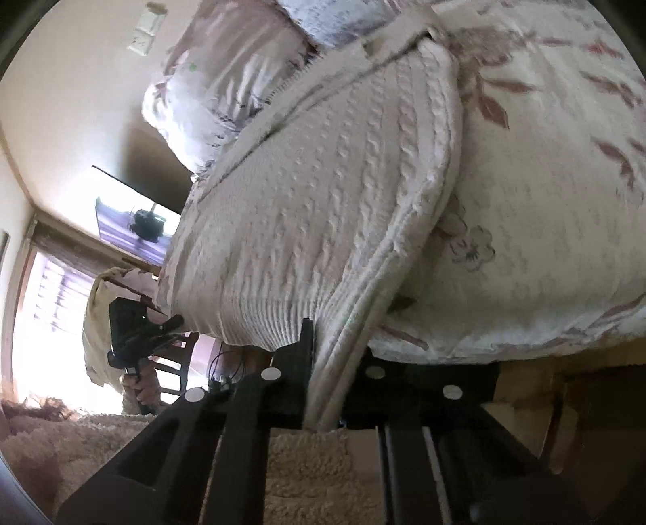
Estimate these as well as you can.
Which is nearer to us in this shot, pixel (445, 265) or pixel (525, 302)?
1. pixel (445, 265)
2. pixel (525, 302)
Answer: 2. pixel (525, 302)
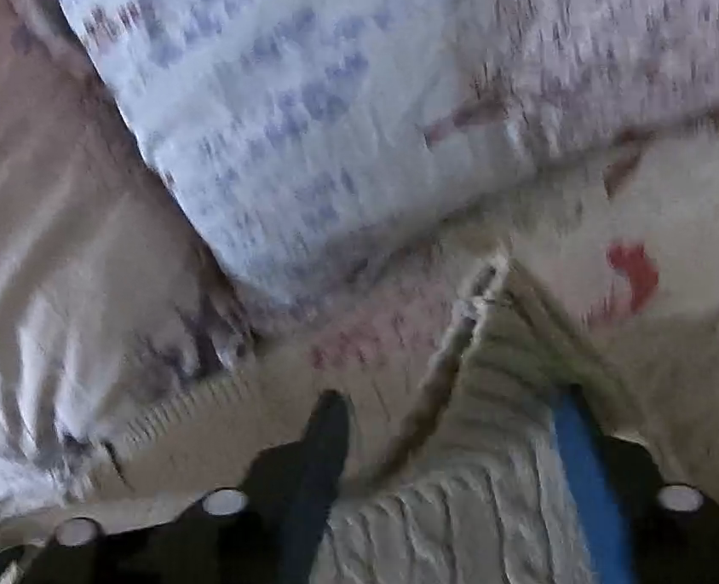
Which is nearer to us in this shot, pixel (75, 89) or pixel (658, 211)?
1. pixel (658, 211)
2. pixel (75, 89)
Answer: 1. pixel (658, 211)
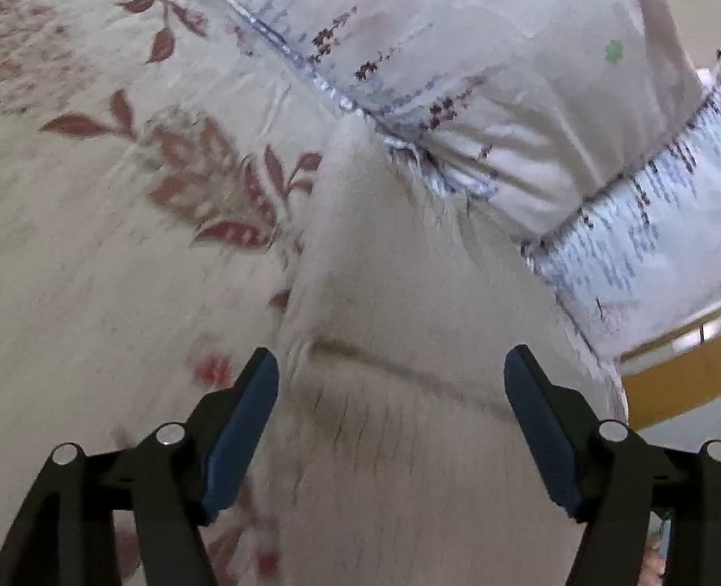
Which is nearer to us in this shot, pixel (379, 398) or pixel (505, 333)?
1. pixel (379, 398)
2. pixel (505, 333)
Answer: 1. pixel (379, 398)
